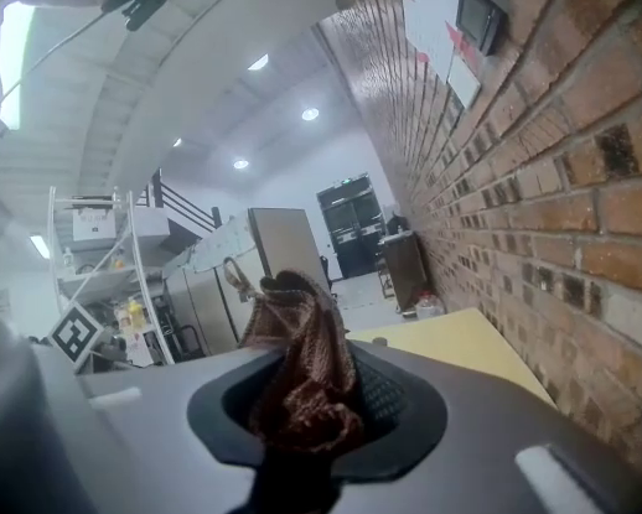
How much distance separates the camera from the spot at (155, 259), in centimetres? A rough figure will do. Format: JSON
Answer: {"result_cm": 361}
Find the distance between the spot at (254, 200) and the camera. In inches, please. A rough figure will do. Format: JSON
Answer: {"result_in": 251}
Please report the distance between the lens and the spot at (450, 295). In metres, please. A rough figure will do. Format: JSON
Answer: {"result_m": 1.22}
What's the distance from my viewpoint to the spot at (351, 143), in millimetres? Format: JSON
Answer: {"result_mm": 5207}
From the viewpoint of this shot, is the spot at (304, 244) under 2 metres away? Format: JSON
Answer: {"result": false}
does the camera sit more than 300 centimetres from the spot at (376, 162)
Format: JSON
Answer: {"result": true}
